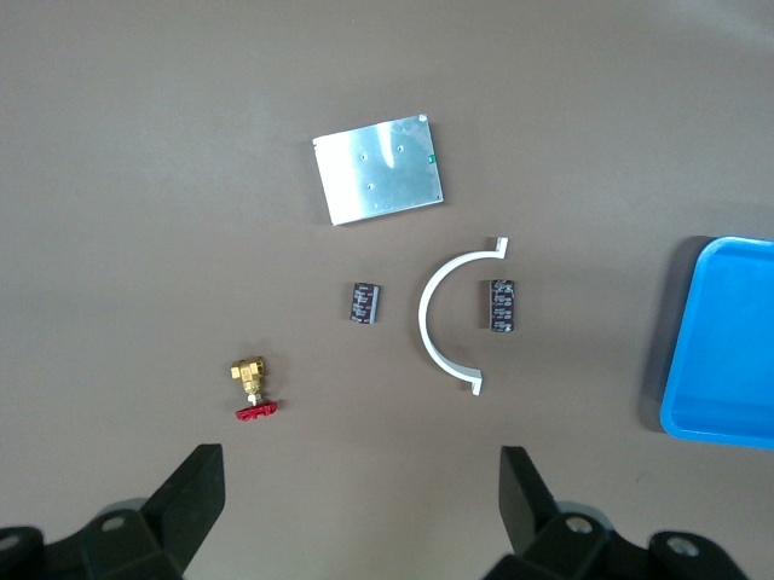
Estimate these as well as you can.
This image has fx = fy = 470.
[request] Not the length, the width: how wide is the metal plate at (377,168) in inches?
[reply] ~5.1 inches.
